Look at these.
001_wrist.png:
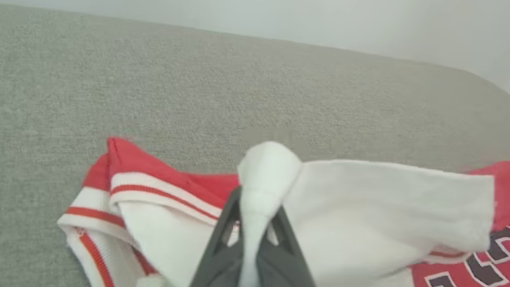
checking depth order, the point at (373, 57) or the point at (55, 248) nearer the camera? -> the point at (55, 248)
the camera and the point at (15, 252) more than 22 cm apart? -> no
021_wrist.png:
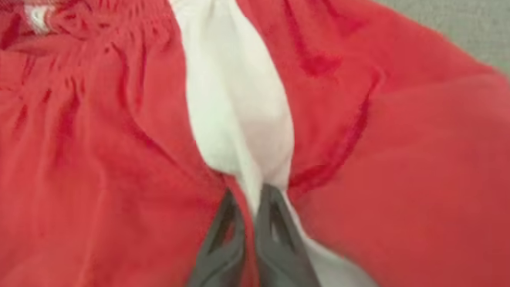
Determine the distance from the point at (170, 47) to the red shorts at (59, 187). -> 6.4 cm
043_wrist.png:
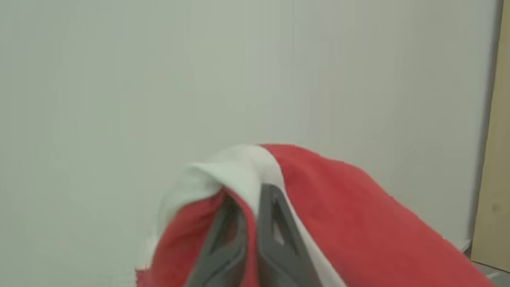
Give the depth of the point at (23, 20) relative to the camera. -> 34.8 cm
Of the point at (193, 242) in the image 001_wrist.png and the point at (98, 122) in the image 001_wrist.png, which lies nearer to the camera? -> the point at (193, 242) in the image 001_wrist.png
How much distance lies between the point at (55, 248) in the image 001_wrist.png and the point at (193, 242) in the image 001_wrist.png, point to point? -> 5.6 cm
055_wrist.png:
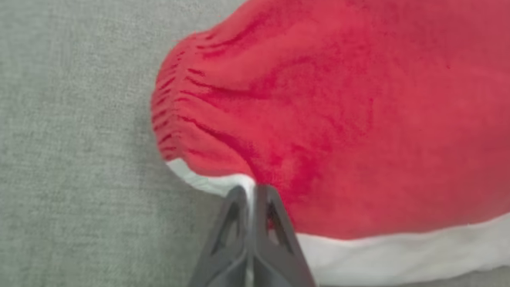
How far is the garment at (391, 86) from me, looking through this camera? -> 12.2 cm
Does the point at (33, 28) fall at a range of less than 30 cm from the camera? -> yes
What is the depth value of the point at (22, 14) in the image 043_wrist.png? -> 34.6 cm
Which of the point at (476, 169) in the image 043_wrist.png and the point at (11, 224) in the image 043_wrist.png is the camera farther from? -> the point at (476, 169) in the image 043_wrist.png
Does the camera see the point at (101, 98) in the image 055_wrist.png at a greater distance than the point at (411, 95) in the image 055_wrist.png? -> yes
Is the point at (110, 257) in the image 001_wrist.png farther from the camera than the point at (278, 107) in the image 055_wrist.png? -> yes
